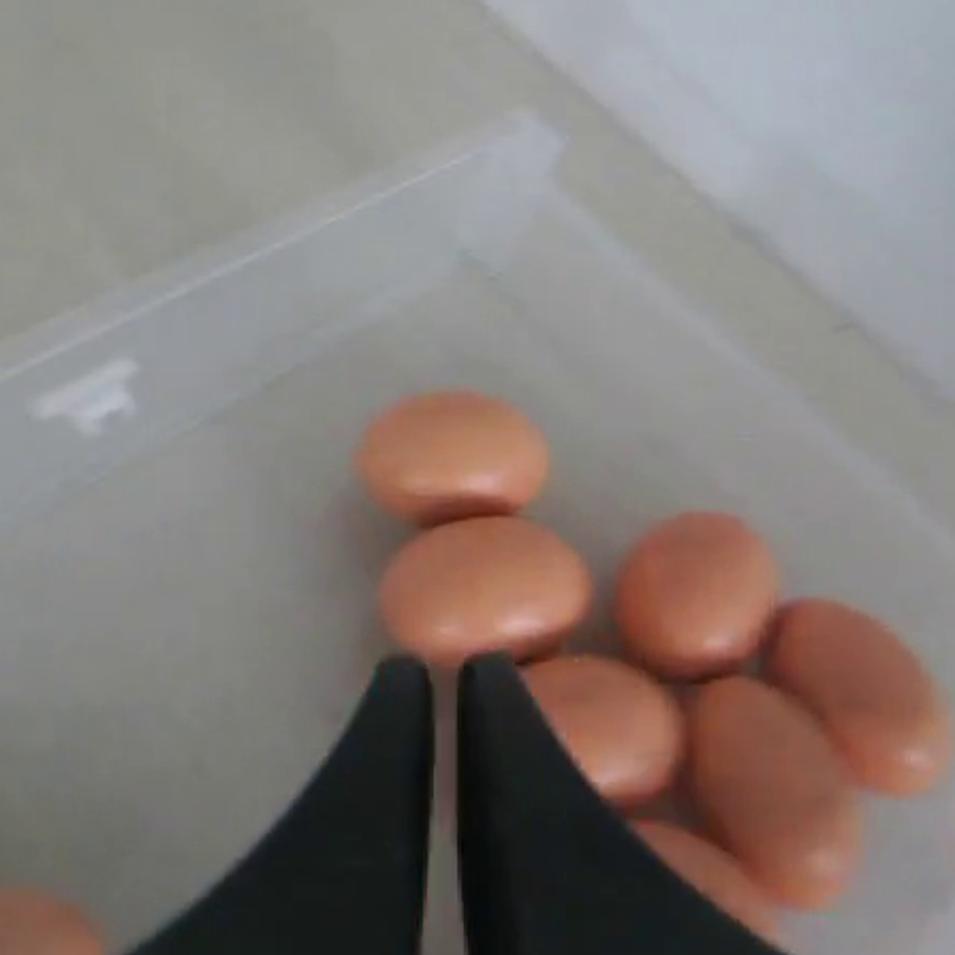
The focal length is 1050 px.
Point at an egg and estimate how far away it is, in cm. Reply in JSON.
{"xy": [483, 584], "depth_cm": 26.3}
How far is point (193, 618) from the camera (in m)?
0.29
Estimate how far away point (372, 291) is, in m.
0.37
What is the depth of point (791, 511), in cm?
36.9
